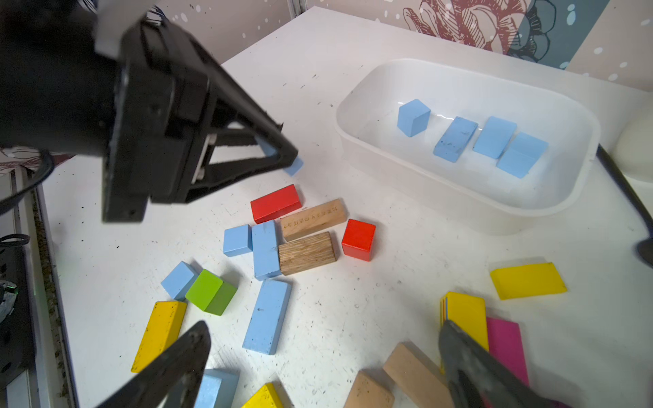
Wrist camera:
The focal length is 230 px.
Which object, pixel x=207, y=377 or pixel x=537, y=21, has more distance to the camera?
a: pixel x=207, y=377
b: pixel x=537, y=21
b
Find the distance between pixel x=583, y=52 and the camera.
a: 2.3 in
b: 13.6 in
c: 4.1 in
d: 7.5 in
b
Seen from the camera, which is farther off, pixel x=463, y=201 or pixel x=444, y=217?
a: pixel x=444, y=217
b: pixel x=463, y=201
a
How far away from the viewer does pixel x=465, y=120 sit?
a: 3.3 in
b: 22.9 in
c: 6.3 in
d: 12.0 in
d
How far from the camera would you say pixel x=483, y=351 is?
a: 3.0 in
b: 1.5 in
a
